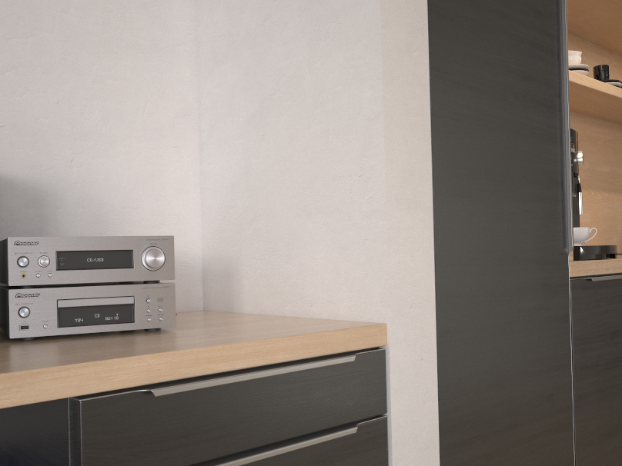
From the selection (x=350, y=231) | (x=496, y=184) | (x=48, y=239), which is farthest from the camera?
(x=496, y=184)

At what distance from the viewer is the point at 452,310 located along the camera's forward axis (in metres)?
1.45

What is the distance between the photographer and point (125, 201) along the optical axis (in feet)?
5.18

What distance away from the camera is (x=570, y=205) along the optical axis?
5.99 feet

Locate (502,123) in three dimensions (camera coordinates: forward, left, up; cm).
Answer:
(162, -44, 25)

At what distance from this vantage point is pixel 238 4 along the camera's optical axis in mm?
1625

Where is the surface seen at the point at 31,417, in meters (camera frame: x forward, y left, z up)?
(0.96, 0.40, -0.27)

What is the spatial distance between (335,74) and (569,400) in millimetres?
1059

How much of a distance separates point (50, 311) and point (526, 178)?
3.74 feet

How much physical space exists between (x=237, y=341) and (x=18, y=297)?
1.23ft

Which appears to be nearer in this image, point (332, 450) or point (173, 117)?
point (332, 450)

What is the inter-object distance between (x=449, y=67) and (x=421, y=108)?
148 millimetres

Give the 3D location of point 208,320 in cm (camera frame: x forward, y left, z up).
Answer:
(144, 22, -19)

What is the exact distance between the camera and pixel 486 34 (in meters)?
1.58

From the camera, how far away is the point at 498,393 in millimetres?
1561

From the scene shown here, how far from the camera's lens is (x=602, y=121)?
3.43 meters

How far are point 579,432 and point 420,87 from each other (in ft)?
3.46

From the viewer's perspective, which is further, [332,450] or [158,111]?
[158,111]

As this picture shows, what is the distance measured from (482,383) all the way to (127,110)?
3.35 feet

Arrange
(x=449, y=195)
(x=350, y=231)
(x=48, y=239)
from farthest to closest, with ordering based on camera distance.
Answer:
(x=449, y=195) → (x=350, y=231) → (x=48, y=239)

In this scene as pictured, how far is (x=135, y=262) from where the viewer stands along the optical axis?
120cm

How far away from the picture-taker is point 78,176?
1.50 metres

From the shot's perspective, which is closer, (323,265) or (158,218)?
(323,265)
